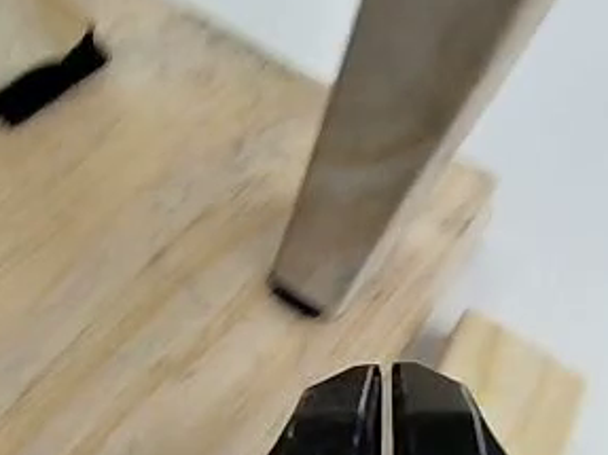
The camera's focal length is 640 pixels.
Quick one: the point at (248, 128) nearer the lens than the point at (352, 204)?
Nope
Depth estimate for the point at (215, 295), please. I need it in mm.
153 mm
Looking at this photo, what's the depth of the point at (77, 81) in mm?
187 mm
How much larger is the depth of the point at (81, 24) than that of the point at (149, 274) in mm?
28 mm
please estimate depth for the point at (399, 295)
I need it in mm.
156 mm
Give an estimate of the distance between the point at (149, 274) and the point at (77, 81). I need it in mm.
61 mm
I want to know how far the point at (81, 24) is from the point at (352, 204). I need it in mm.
96 mm
